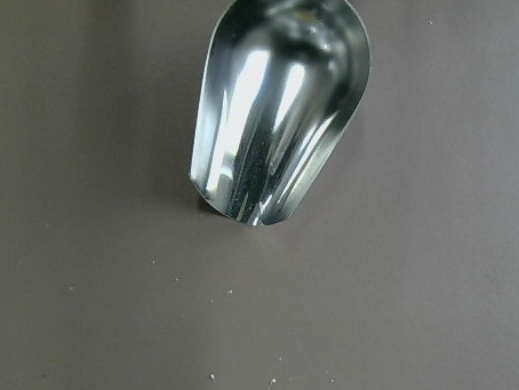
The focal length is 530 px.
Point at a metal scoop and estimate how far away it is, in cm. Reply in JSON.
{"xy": [286, 73], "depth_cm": 32.8}
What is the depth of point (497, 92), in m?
0.361
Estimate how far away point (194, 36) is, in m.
0.352
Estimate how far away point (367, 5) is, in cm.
36.0
